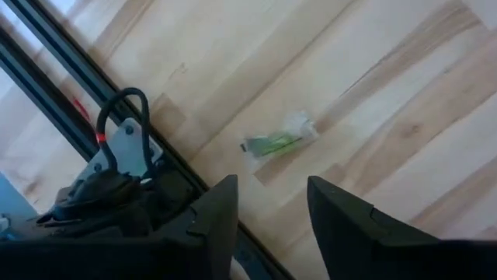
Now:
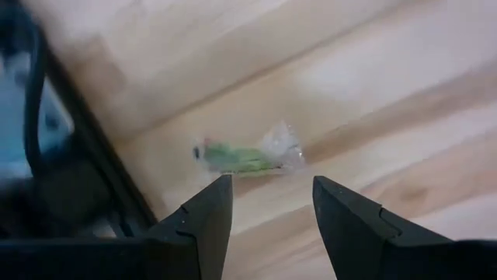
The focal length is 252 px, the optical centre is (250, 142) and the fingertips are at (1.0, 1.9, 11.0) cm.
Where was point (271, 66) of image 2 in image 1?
[278, 72]
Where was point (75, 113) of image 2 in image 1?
[161, 145]
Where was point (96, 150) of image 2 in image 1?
[178, 164]
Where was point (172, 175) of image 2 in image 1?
[231, 169]
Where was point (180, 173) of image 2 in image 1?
[236, 166]
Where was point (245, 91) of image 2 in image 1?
[262, 95]
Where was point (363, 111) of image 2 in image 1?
[349, 82]
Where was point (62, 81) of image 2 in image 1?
[149, 129]
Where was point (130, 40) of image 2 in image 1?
[181, 90]
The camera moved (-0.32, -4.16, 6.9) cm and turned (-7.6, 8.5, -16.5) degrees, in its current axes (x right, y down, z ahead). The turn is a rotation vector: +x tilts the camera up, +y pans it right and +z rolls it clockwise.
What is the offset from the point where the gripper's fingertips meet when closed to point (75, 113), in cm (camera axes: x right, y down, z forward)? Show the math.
Same point in image 1: (161, 145)
Lens distortion: small
With the camera's turn undone = (161, 145) rotated by (7.6, -8.5, 16.5) degrees = (123, 78)
Parallax in x = 123 - 75 = 48 px
Pixels from centre = 123 - 250 = -127 px
Depth = (focal length * move right - pixels from centre * move ahead) / parallax = (252 * (-0.32) - (-127) * 6.9) / 48 = (-80.64 - (-876.3)) / 48 = 795.66 / 48 = 16.6 cm
Right of the camera: about -11.7 cm
Down from the camera: about -1.9 cm
From the fingertips = (right, down, depth) - fingertips = (-11.7, -1.9, 16.6) - (1.0, 1.9, 11.0) = (-12.7, -3.8, 5.6) cm
Between the fingers? no
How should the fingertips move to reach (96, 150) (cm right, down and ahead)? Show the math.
Same point in image 1: (178, 164)
Lens distortion: small
With the camera's turn undone = (178, 164) rotated by (7.6, -8.5, 16.5) degrees = (137, 103)
Parallax in y = 103 - 150 = -47 px
Pixels from centre = 103 - 142 = -39 px
Depth = (focal length * move down - pixels from centre * move ahead) / parallax = (252 * (-4.16) - (-39) * 6.9) / (-47) = (-1048.32 - (-269.1)) / (-47) = -779.22 / (-47) = 16.6 cm
Right of the camera = (x - centre x) * depth / focal length = (96 - 250) * 16.6 / 252 = -10.1 cm
Down from the camera = (y - centre y) * depth / focal length = (150 - 142) * 16.6 / 252 = 0.5 cm
From the fingertips = (right, down, depth) - fingertips = (-10.1, 0.5, 16.6) - (1.0, 1.9, 11.0) = (-11.1, -1.4, 5.6) cm
Between the fingers? no
